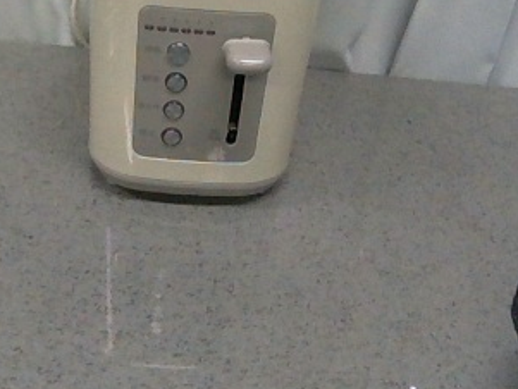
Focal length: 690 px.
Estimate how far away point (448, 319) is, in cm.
42.9
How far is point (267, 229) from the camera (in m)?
0.494
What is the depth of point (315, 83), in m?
0.697
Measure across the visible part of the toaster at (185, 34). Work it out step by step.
Real span ≈ 14.6 cm
Endpoints: (88, 28), (311, 42)
Span in the image = √((311 − 88)² + (42 − 28)²) = 223 px
